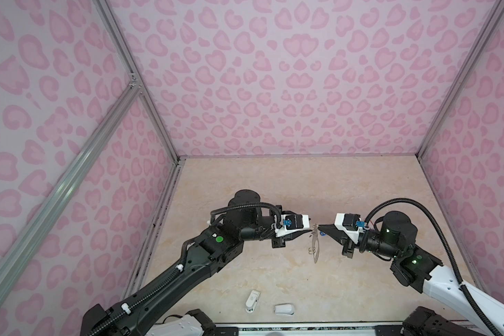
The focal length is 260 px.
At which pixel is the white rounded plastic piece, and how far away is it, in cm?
(281, 309), 78.5 cm
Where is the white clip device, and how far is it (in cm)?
(251, 303), 78.3 cm
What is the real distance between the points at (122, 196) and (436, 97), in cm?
123.8
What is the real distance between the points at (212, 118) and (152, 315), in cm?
83.1
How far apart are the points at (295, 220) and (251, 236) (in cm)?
12.1
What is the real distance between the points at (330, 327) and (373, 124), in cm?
81.1
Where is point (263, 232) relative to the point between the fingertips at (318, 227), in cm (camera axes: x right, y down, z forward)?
-14.2, -0.5, -9.2
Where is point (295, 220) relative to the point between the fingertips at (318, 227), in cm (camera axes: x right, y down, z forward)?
-7.0, -4.3, -15.0
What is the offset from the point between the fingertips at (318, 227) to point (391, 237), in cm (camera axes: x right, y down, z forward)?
14.6, -0.1, -12.2
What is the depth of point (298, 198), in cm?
107.1
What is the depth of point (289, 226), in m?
0.552
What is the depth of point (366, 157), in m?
1.224
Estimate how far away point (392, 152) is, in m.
1.253
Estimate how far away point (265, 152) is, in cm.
125.0
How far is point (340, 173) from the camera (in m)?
1.161
